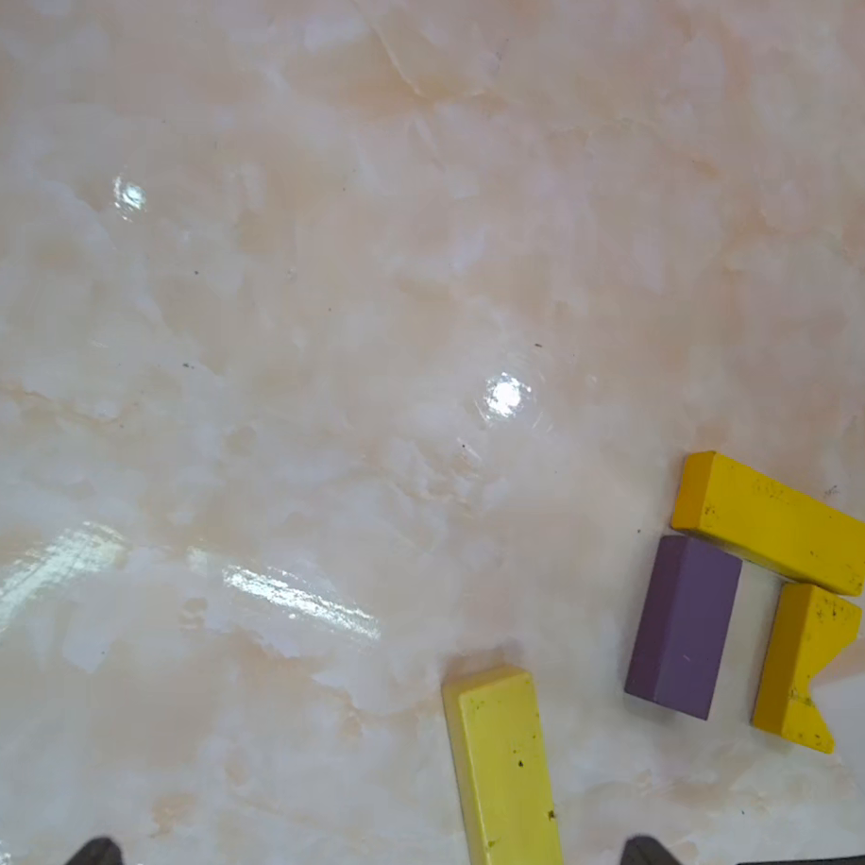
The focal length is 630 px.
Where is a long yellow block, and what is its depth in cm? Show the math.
Location: (492, 705)
Edge pixels: (465, 824), (553, 809)
Size in pixels = √((553 − 465)² + (824 − 809)²) = 89 px
Physical size ≈ 3.2 cm
Depth = focal length × physical size ÷ size in pixels = 630 × 3.2 ÷ 89 = 22.7 cm
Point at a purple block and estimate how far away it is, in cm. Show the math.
Location: (693, 584)
Edge pixels: (665, 707), (702, 540)
Size in pixels = √((702 − 665)² + (707 − 540)²) = 171 px
Physical size ≈ 6.0 cm
Depth = focal length × physical size ÷ size in pixels = 630 × 6.0 ÷ 171 = 22.1 cm
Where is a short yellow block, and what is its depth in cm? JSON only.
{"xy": [819, 619], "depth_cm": 26.0}
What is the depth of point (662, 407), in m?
0.255
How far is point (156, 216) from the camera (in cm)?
19.6
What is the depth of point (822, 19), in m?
0.291
